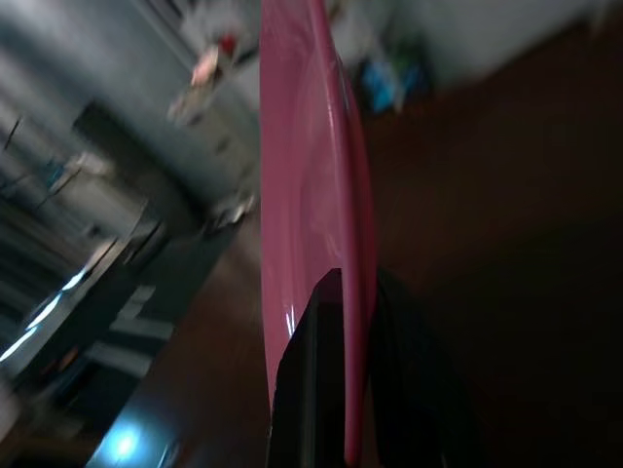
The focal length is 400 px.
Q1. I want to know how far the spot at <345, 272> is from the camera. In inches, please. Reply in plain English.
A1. Looking through the camera, the spot at <345, 272> is about 2.7 in away.

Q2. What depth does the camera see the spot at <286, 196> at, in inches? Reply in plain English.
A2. Measured from the camera, the spot at <286, 196> is 8.1 in away.

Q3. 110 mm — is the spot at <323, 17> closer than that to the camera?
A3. yep

